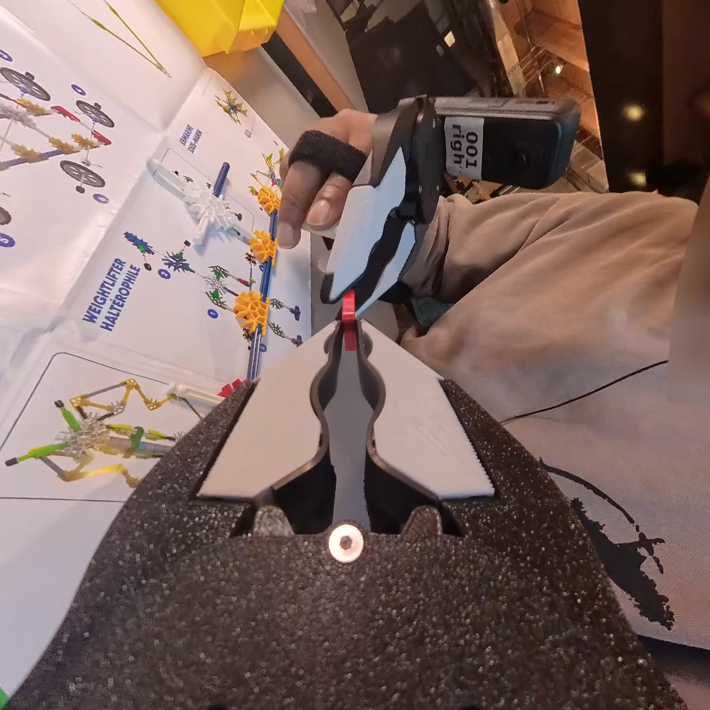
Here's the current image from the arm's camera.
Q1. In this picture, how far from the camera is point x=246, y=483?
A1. Approximately 6.6 centimeters

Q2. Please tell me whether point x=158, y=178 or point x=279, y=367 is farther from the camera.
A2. Point x=158, y=178

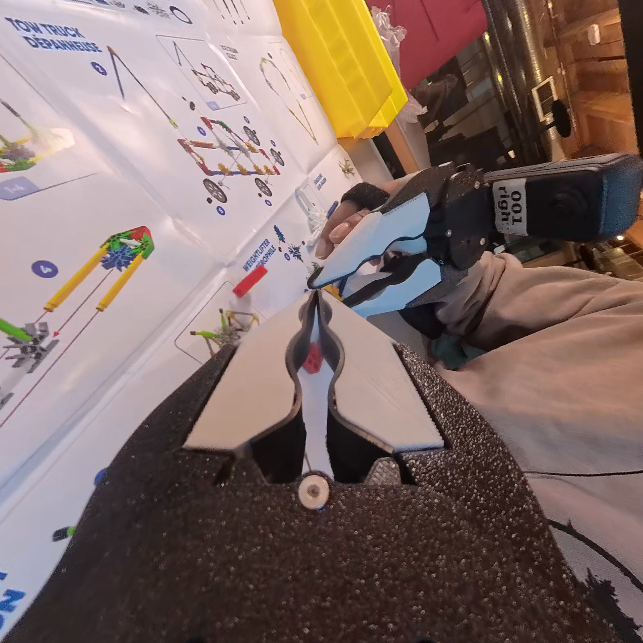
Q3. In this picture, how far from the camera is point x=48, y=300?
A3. Approximately 10.0 centimeters

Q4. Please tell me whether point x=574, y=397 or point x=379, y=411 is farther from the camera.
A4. Point x=574, y=397

